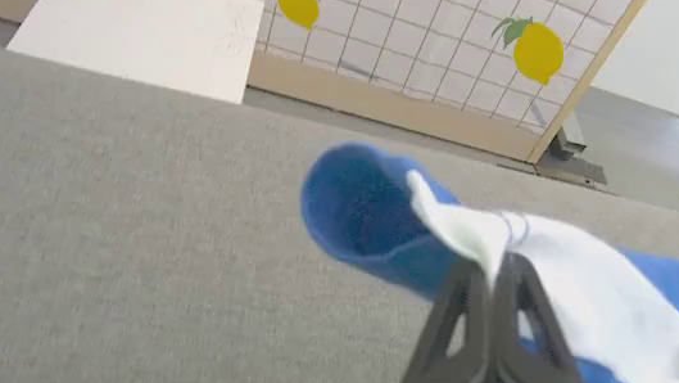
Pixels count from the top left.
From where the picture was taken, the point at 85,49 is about 27.1 inches away.
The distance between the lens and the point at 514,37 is 33.7 inches.
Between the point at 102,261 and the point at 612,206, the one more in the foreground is the point at 102,261.
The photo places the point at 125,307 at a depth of 10.6 inches.
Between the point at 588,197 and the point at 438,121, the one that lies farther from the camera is the point at 438,121.
